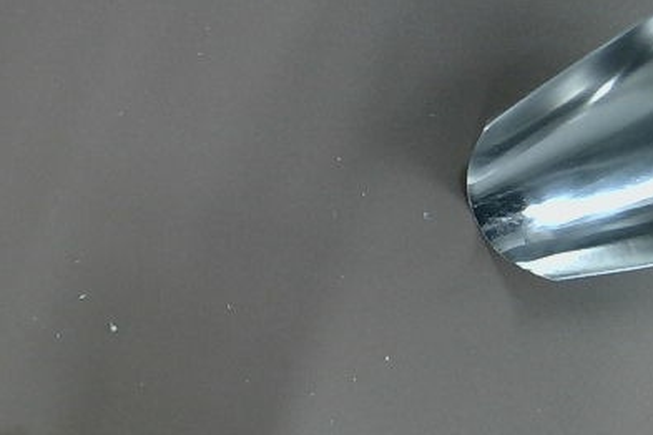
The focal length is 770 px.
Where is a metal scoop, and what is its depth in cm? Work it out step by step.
Position in the image: (627, 165)
Edges: (610, 42), (647, 266)
Span in the image = sqrt((647 - 610)^2 + (266 - 42)^2) = 227 px
Real span ≈ 9.3 cm
Distance = focal length * real span / span in the image = 770 * 9.3 / 227 = 31.5 cm
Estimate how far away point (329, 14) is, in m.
0.341
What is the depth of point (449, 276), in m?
0.328
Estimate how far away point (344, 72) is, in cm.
33.9
